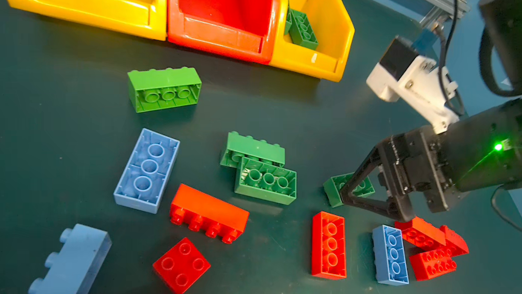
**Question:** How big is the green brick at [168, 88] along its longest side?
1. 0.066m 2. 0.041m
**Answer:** 1

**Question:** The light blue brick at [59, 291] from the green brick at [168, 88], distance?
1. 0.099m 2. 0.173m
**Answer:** 2

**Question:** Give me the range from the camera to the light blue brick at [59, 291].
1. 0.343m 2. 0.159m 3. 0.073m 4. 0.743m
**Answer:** 2

